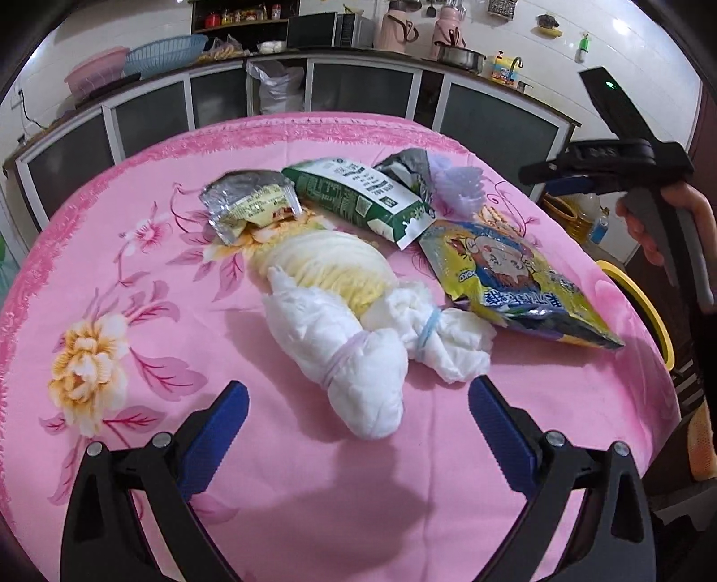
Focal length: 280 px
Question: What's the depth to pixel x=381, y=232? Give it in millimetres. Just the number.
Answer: 215

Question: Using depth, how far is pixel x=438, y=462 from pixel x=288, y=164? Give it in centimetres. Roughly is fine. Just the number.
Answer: 36

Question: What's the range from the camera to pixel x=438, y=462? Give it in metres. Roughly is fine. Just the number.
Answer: 0.12

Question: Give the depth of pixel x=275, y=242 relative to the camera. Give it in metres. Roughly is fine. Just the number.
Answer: 0.22

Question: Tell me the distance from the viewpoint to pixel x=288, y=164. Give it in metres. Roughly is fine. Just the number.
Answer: 0.32

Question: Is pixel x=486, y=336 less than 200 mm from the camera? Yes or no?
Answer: Yes.

